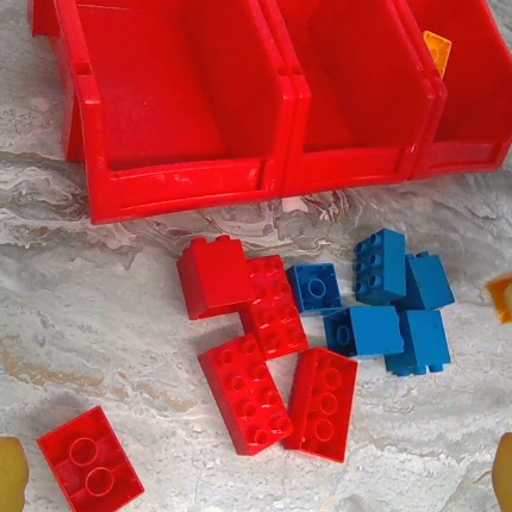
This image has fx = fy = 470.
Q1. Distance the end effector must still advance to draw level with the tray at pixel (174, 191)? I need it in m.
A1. approx. 0.194 m

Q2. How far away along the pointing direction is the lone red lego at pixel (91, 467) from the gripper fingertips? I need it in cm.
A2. approx. 9.4 cm

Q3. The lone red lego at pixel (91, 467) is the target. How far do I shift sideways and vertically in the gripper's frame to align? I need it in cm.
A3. left: 7.9 cm; down: 10.2 cm

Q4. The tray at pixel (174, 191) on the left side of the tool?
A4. yes

